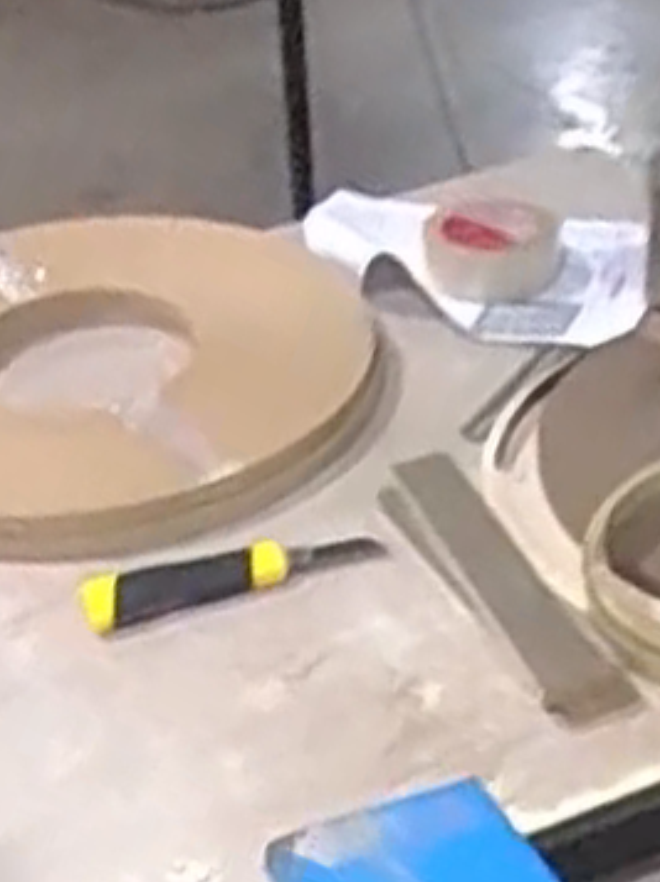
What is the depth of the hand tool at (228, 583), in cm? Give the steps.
Opposite edges: (84, 618), (374, 537)
True span across the view ≈ 18.3 cm
Span in pixels = √((374 − 84)² + (618 − 537)²) = 301 px
Focal length ≈ 1740 px
Distance = focal length × true span / span in pixels = 1740 × 18.3 / 301 = 105.8 cm
